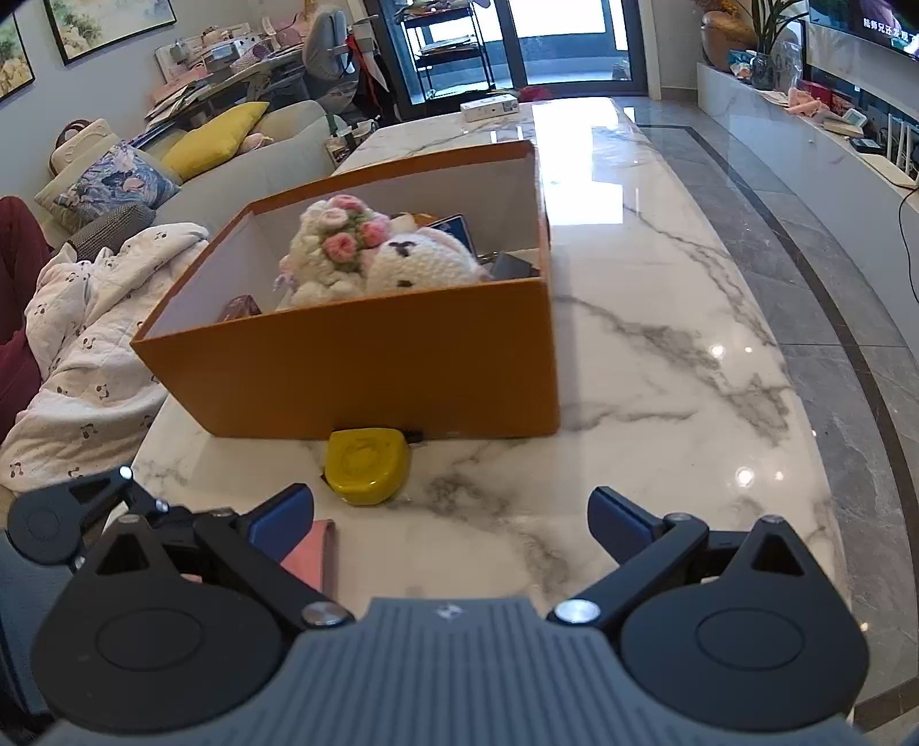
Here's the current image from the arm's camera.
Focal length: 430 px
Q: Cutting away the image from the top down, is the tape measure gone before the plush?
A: no
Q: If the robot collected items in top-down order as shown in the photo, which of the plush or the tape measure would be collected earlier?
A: the plush
